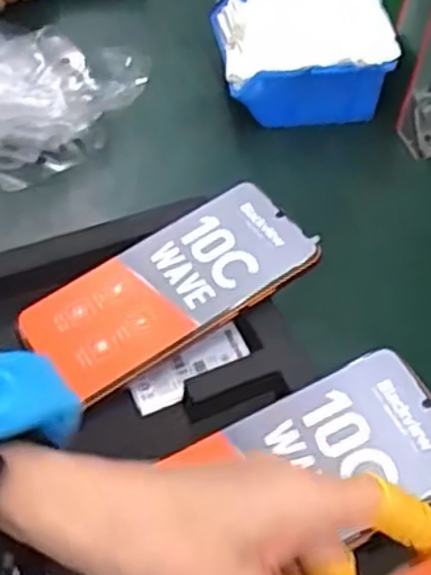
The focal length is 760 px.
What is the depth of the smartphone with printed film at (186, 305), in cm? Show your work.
Edges: (50, 363), (288, 218)
True size ≈ 16.3 cm
Size in pixels = sqrt((288 - 50)^2 + (363 - 218)^2) = 279 px
Distance from the camera = focal length * true size / size in pixels = 760 * 16.3 / 279 = 44.4 cm
